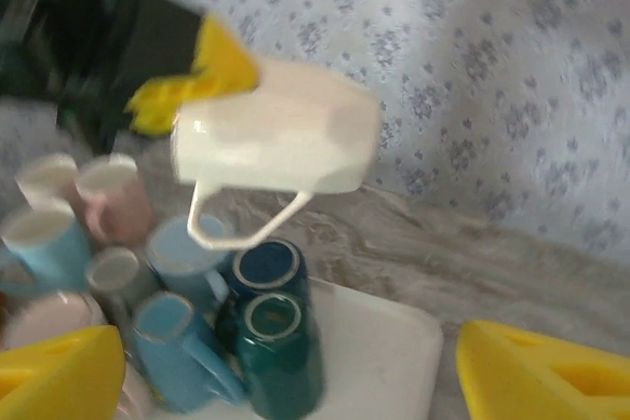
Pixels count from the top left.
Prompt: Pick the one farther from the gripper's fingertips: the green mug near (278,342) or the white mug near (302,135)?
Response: The green mug

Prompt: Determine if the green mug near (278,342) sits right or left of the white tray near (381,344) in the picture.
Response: Left

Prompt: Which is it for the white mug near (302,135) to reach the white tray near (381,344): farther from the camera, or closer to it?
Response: Farther

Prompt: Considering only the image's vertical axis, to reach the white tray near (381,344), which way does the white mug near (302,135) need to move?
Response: Down

